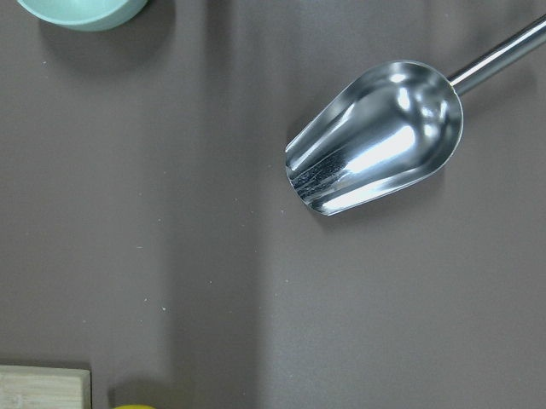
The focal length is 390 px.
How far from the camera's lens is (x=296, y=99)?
353mm

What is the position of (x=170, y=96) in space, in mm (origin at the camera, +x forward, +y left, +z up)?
(364, 96, 99)

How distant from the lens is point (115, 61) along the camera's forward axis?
369 millimetres

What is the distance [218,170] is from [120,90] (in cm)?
12.0

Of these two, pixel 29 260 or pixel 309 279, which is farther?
pixel 29 260

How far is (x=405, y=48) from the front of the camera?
1.128 ft

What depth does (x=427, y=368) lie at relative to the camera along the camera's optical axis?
0.34 meters

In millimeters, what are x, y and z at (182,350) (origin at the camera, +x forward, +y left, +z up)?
(365, 85, -137)

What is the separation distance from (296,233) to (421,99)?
15.2 centimetres

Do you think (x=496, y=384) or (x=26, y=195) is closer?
(x=496, y=384)

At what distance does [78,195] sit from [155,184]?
77mm

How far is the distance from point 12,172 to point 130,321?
0.604 feet

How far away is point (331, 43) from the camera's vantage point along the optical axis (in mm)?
350

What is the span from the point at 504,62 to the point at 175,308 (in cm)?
33.9

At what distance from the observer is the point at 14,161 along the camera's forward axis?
1.246ft

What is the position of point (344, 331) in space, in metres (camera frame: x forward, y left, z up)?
(0.351, -0.062, -0.114)

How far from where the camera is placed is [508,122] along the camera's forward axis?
0.34 m

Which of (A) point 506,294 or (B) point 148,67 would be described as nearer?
(A) point 506,294

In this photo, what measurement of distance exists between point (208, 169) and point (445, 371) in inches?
10.83

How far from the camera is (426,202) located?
343 millimetres

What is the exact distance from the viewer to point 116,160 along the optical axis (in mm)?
370
